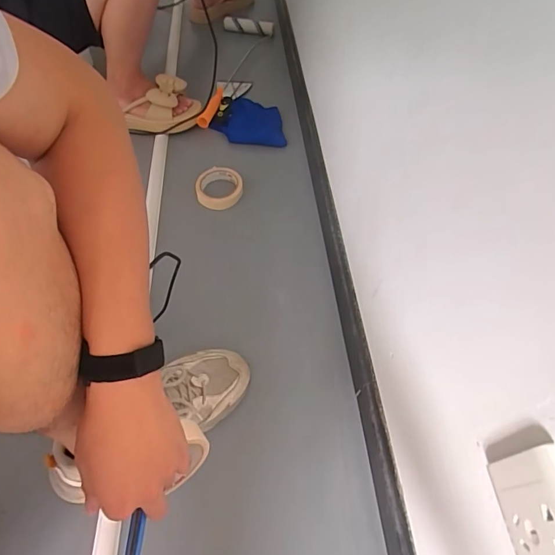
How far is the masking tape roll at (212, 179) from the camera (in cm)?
90.3
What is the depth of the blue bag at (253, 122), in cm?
103.6
